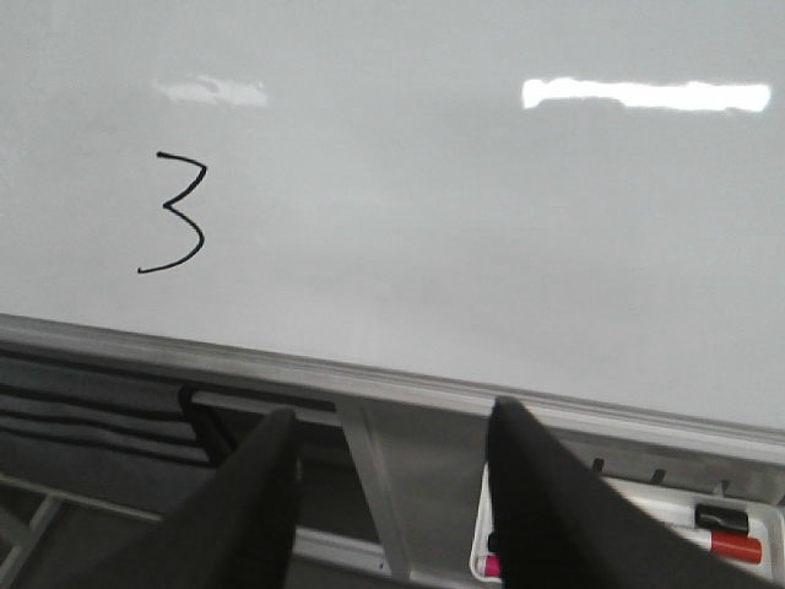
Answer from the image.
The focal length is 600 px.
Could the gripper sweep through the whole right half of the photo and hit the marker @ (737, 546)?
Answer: yes
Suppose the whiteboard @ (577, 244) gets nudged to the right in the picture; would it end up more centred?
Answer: no
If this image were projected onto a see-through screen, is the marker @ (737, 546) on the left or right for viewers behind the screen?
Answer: left
